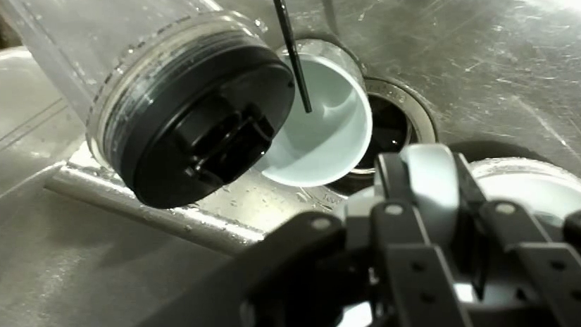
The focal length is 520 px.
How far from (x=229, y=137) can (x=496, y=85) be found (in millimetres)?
215

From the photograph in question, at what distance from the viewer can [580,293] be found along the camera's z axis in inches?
3.43

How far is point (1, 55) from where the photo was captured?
0.334m

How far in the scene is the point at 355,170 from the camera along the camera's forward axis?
40.1cm

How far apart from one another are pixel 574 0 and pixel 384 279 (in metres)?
0.305

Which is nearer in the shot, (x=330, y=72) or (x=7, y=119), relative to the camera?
(x=7, y=119)

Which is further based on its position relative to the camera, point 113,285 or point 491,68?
point 113,285

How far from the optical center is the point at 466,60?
13.74 inches

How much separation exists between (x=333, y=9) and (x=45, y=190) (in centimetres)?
27.1

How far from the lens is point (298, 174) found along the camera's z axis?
1.118 ft

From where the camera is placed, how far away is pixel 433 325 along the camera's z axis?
3.13 inches

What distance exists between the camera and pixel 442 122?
1.226 feet

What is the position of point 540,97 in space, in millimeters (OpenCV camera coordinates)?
(177, -46, 351)

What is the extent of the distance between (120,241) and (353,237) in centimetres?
32.4

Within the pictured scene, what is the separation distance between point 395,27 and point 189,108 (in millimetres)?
188

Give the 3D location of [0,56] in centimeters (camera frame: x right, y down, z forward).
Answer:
(-17.9, -6.7, 33.3)

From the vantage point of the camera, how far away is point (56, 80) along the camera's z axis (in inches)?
10.37

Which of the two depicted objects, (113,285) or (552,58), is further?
(113,285)

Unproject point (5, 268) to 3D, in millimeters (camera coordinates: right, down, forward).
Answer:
(-191, 70, 369)

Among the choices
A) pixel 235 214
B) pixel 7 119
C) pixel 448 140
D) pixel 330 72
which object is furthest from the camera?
pixel 235 214

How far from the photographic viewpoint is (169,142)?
8.73 inches

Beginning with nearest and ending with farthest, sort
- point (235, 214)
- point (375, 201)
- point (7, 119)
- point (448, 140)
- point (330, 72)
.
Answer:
point (375, 201) → point (7, 119) → point (330, 72) → point (448, 140) → point (235, 214)

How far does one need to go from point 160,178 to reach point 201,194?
0.138 feet
